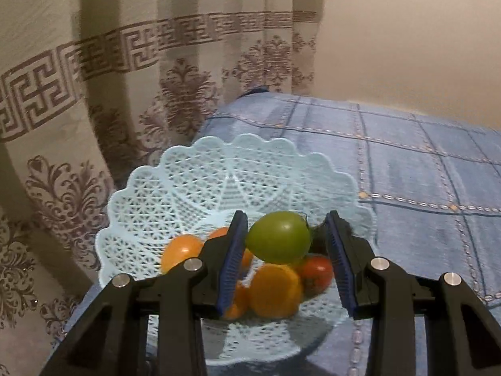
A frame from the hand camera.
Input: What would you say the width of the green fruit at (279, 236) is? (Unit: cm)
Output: I'd say 3.1 centimeters.
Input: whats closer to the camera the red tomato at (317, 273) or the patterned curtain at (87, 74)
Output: The red tomato.
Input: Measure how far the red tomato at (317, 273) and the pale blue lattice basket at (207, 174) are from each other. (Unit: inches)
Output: I'd say 6.1 inches.
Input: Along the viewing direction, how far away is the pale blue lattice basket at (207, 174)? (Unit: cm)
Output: Around 25.1 centimeters.
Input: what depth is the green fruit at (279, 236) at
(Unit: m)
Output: Around 0.104 meters.
